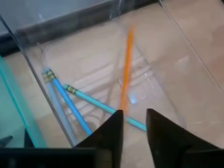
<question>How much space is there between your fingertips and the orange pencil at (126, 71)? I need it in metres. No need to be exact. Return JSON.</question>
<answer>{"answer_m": 0.15}</answer>
